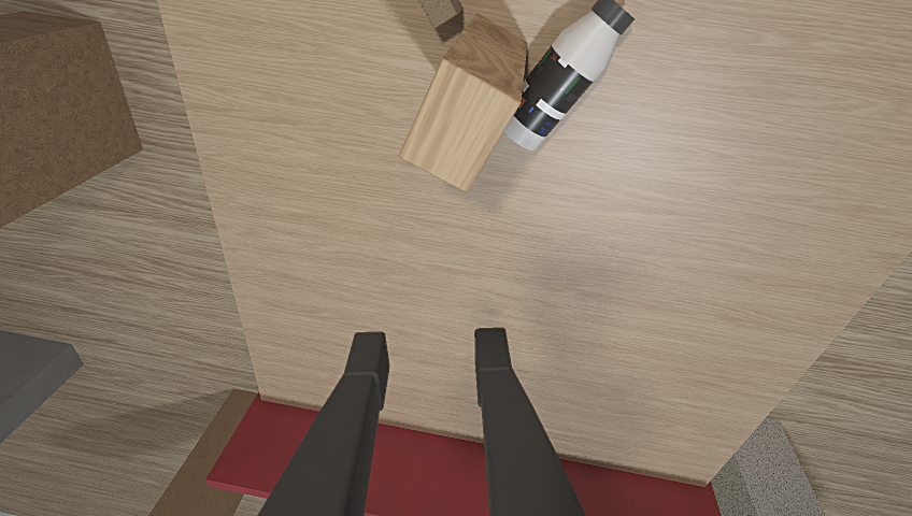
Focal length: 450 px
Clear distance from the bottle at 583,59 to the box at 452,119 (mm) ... 6
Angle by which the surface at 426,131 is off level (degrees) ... 0
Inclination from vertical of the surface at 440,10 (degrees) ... 90
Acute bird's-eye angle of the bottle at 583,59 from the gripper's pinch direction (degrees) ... 54
